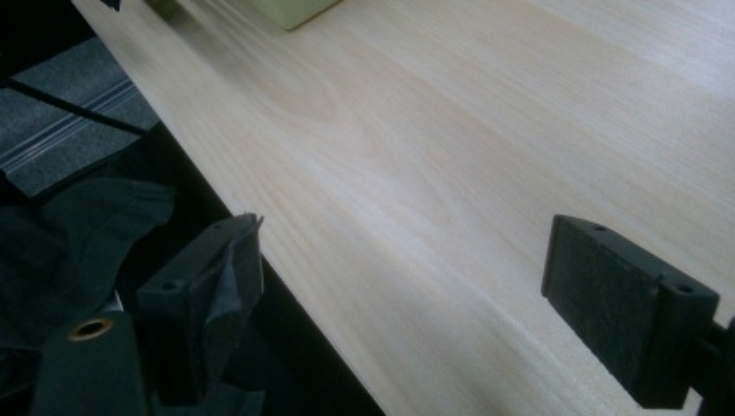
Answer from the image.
Q1. Please report the distance between the lens and the surface at (683, 80). Tell me briefly.
A1. 0.170 meters, roughly.

Q2. From this vantage point, how far off is the surface at (163, 101)? Tell me briefly.
A2. It's 0.202 meters away.

Q3. How far into the scene is the surface at (697, 259), counting from the camera? Tell me briefly.
A3. It's 0.132 meters away.

